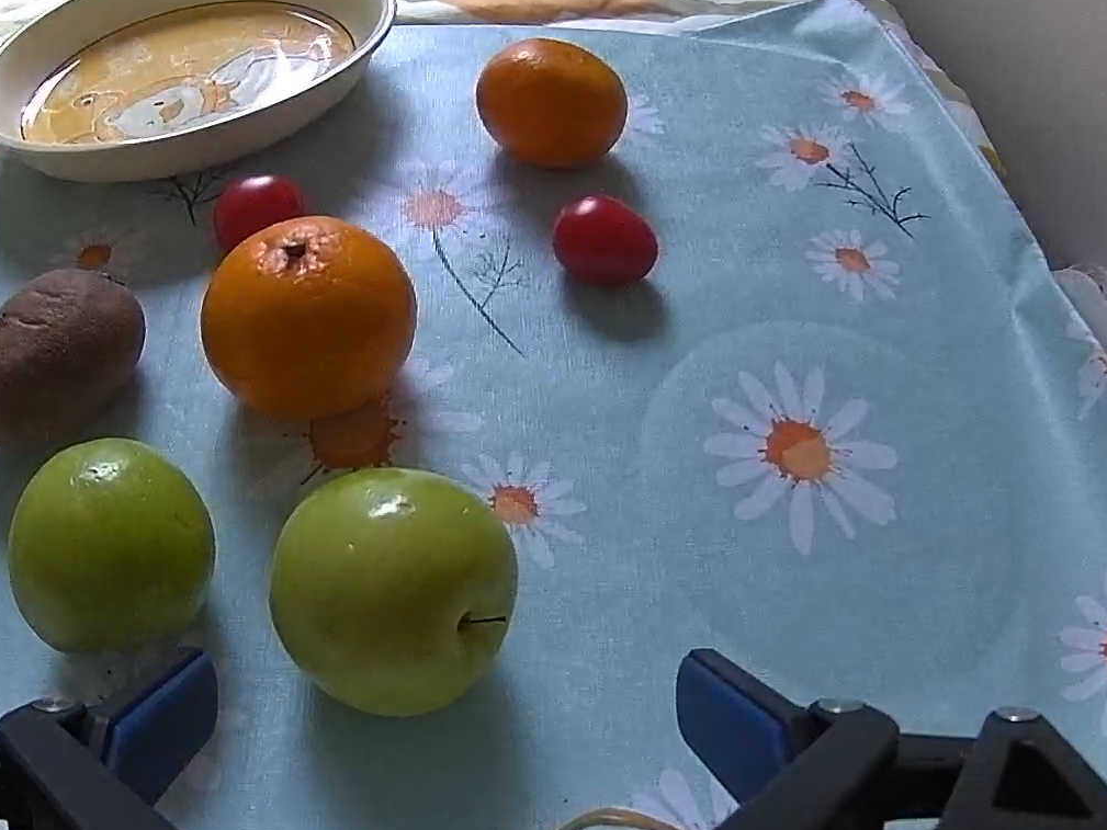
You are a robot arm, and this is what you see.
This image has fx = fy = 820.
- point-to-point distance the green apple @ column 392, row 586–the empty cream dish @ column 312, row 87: 0.207 meters
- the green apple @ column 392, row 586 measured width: 0.052 meters
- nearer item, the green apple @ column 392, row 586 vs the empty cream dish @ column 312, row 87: The green apple
